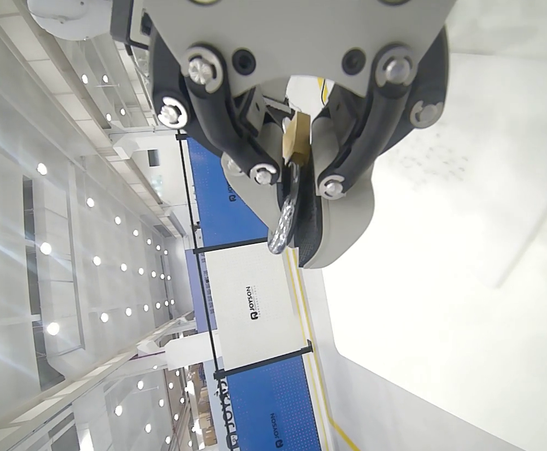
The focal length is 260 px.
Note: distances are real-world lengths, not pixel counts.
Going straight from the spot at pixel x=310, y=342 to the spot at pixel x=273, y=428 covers 0.98 m.
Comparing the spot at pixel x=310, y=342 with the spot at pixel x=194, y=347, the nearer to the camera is the spot at pixel x=310, y=342.
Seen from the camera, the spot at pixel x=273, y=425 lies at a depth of 2.60 m.
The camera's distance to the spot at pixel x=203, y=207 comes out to 3.13 m.
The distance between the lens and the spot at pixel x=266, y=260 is 3.13 m.
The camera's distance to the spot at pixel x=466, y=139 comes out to 0.26 m.
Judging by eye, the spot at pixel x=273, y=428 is 2.59 m from the camera.
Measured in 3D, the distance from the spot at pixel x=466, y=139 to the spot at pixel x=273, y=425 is 3.23 m.
